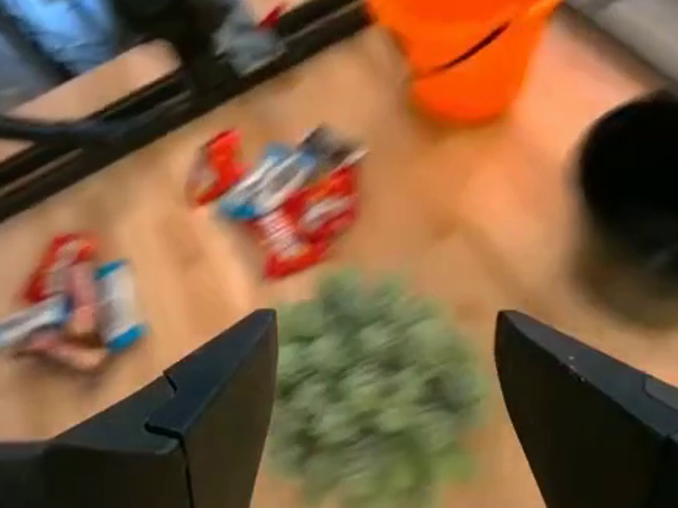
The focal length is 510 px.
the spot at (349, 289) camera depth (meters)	0.309
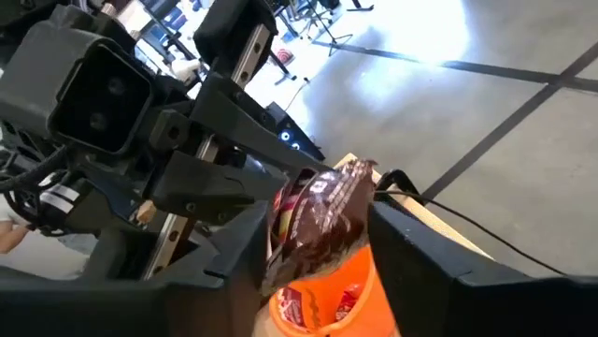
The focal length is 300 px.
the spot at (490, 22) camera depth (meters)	2.224
